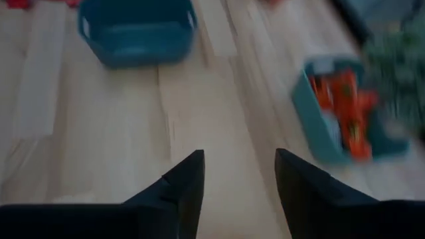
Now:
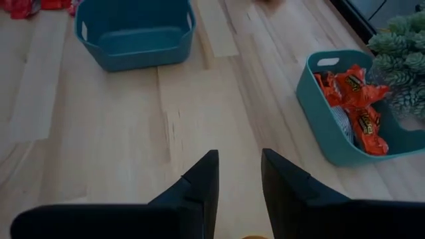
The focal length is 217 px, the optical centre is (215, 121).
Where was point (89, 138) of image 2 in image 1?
[92, 135]
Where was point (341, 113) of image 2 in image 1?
[332, 117]
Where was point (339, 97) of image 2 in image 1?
[331, 102]
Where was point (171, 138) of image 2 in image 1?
[171, 137]
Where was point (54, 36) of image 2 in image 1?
[54, 29]
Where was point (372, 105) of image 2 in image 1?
[361, 110]
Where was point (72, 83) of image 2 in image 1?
[73, 80]
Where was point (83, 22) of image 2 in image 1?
[84, 18]
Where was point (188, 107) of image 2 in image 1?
[187, 106]
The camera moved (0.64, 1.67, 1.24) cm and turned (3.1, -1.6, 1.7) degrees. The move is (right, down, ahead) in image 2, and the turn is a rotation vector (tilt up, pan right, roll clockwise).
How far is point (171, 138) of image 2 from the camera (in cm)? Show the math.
Same point in image 1: (171, 137)
Lens distortion: small
With the camera's turn undone = (171, 137) rotated by (-3.1, 1.6, -1.7) degrees = (178, 150)
Shift in y = 150 - 138 = 12 px
Pixels from centre = 150 - 121 = 29 px
Depth = (focal length * move down - pixels from centre * move ahead) / shift = (217 * 1.67 - 29 * 1.24) / 12 = (362.39 - 35.96) / 12 = 326.43 / 12 = 27.2 cm
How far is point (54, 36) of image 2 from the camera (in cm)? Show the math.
Same point in image 1: (54, 29)
Lens distortion: small
With the camera's turn undone = (54, 29) rotated by (-3.1, 1.6, -1.7) degrees = (64, 49)
Shift in y = 49 - 36 = 13 px
Pixels from centre = 49 - 121 = -72 px
Depth = (focal length * move down - pixels from centre * move ahead) / shift = (217 * 1.67 - (-72) * 1.24) / 13 = (362.39 - (-89.28)) / 13 = 451.67 / 13 = 34.7 cm
